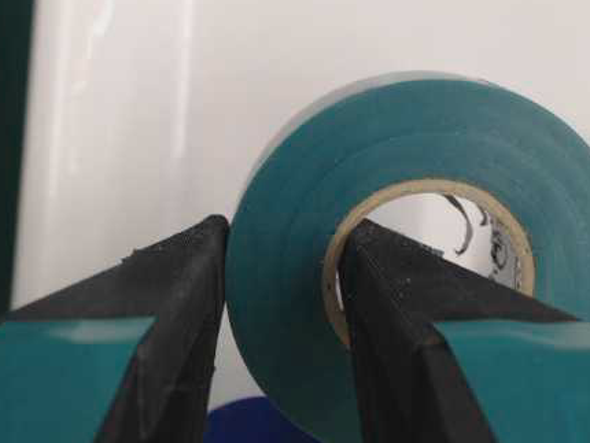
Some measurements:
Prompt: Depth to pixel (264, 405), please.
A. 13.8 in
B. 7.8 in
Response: B

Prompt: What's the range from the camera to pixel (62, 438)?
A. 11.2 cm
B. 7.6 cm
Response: B

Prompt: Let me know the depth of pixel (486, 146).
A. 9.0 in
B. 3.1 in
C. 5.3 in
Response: C

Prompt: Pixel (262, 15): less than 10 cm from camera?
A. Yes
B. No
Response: B

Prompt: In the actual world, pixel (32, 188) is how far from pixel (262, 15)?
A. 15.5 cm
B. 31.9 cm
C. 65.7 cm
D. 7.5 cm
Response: D

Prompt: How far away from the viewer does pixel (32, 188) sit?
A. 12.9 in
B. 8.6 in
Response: B

